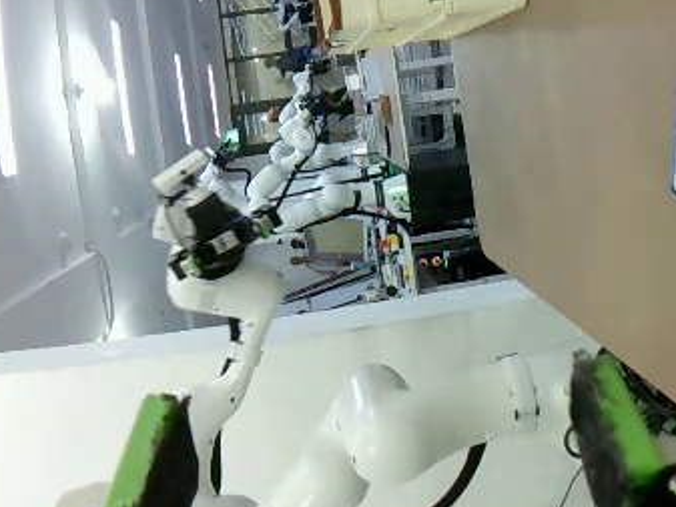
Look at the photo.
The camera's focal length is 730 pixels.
Q: Tell me the distance from the camera to the surface at (366, 187).
A: I'd say 3.35 m.
Q: Estimate depth: the surface at (468, 105).
A: Estimated at 1.05 m.
Q: Does the surface at (502, 145) appear closer to the camera than the surface at (249, 21) in this picture? Reply YES or NO.
A: YES
Q: The surface at (71, 291) — depth?
A: Approximately 3.72 m.
Q: What's the spatial distance between the surface at (249, 21) and the surface at (71, 291)?
A: I'd say 3.22 m.
Q: Estimate the distance from the camera to the surface at (39, 267).
A: Around 3.35 m.
Q: Let me know the depth of the surface at (17, 333).
A: About 3.01 m from the camera.
